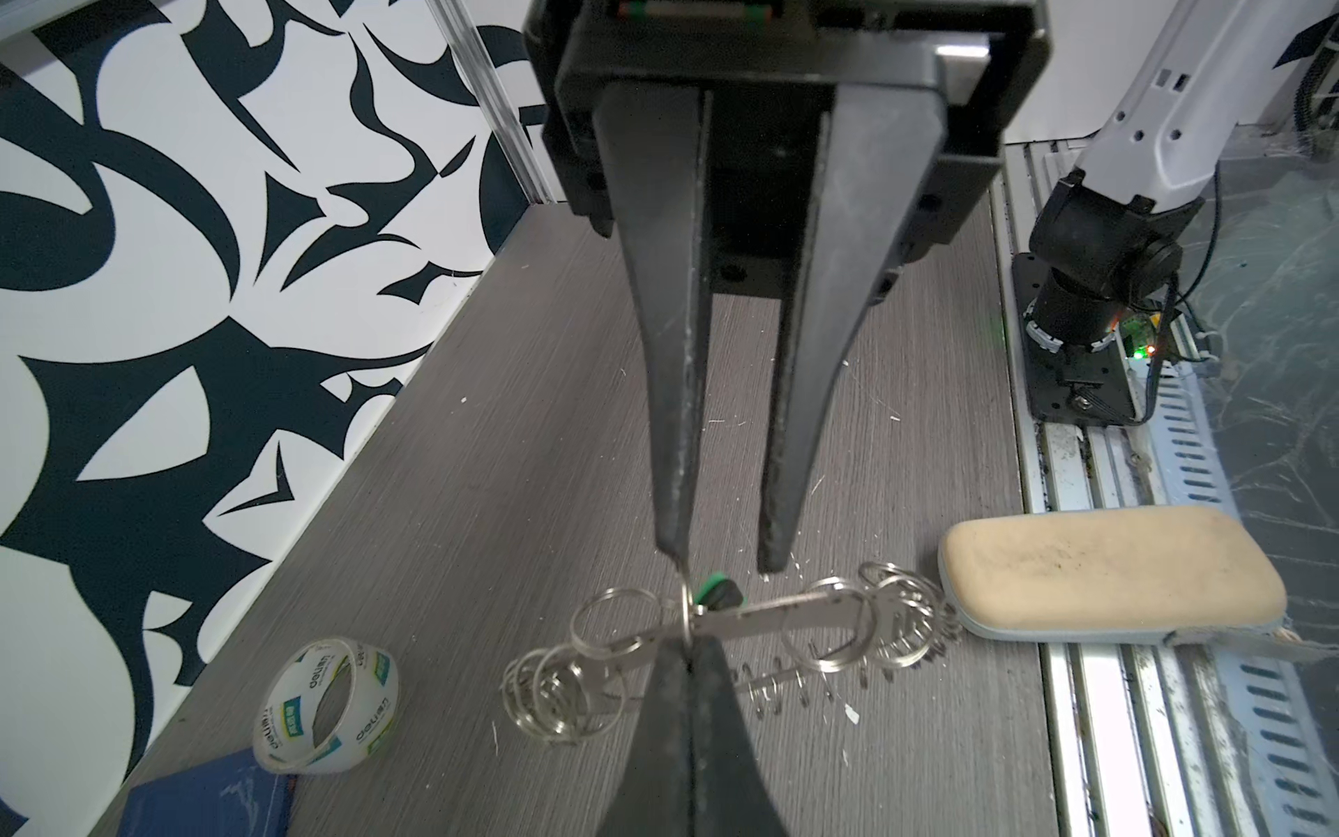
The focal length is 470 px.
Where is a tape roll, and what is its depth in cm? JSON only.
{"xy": [286, 745], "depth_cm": 37.0}
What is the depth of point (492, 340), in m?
0.65
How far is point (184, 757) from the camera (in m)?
0.41
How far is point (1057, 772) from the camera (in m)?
0.28
